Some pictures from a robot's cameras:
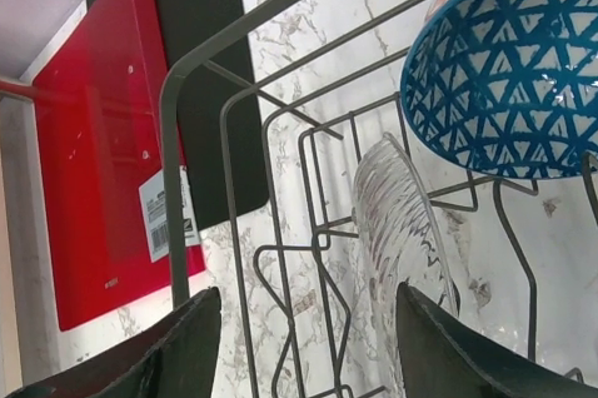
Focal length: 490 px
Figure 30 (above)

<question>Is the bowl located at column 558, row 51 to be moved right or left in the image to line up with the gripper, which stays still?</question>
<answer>left</answer>
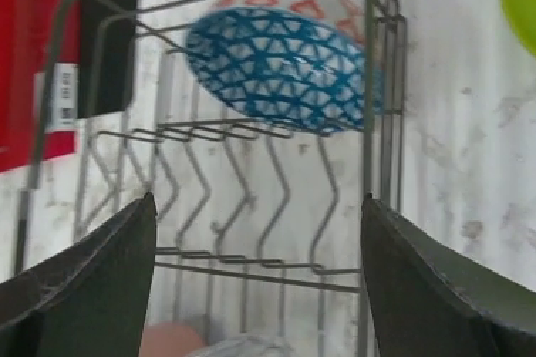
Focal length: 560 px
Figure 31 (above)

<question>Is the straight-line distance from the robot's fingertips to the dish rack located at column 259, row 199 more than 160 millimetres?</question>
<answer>yes</answer>
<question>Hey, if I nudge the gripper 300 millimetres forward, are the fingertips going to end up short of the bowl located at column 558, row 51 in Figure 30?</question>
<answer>no</answer>
